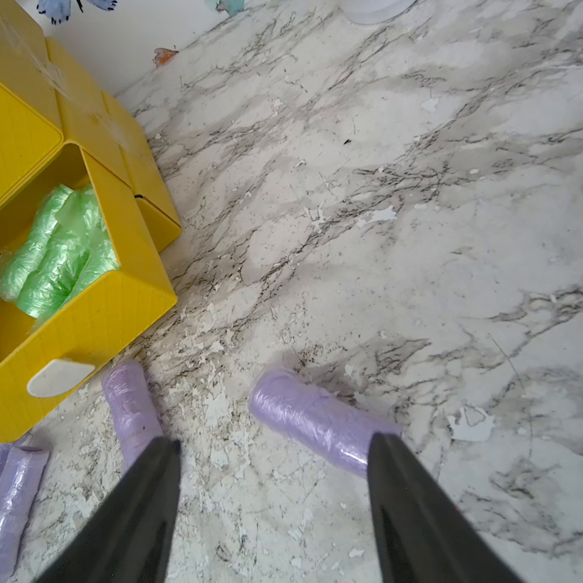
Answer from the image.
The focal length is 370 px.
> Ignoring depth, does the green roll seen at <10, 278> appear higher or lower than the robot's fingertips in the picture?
In the picture, the green roll seen at <10, 278> appears higher than the robot's fingertips.
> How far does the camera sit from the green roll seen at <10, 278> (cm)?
The camera is 31.4 cm from the green roll seen at <10, 278>.
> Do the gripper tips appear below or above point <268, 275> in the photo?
The gripper tips appear below point <268, 275> in the photo.
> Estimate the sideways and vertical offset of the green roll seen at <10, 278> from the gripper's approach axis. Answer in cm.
The alignment correction needed for the green roll seen at <10, 278> in the gripper's own frame is 21.5 cm to the left and 7.5 cm down.
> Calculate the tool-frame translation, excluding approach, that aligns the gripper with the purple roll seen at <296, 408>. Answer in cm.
The in-plane displacement from the gripper axis to the purple roll seen at <296, 408> amounts to 2.1 cm to the right and 11.4 cm down.
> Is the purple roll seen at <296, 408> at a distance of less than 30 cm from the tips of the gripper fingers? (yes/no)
yes
